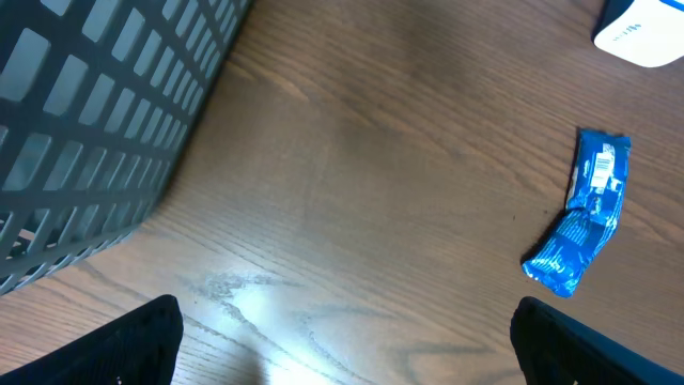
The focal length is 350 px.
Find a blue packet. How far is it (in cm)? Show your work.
Pixel: (585, 229)
Endpoints: (551, 289), (617, 136)
Apparent size = √((617 − 551)² + (289 − 136)²) = 167 px
True size ≈ 18.6 cm
Depth = focal length × true size / apparent size = 350 × 18.6 / 167 = 39.0 cm
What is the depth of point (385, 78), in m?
0.374
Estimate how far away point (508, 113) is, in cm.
38.6
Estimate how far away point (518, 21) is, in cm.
38.9
